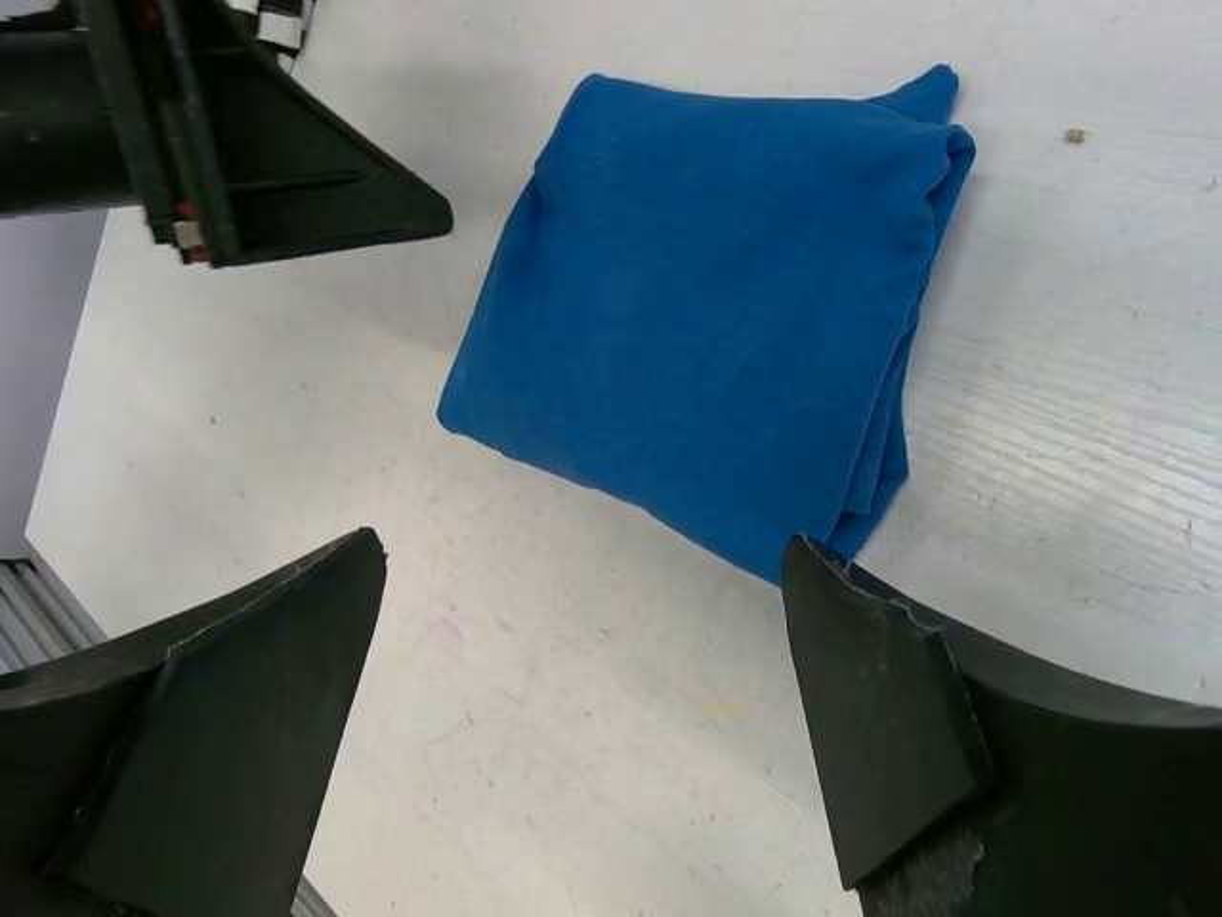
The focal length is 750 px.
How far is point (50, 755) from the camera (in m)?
0.062
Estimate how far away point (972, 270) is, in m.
0.269
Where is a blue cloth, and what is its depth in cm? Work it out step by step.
Location: (694, 323)
Edges: (646, 509), (800, 99)
Span in pixels = √((800 - 646)² + (509 - 99)²) = 438 px
True span ≈ 16.3 cm
Distance from the camera = focal length × true span / span in pixels = 750 × 16.3 / 438 = 27.9 cm
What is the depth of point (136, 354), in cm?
60.3
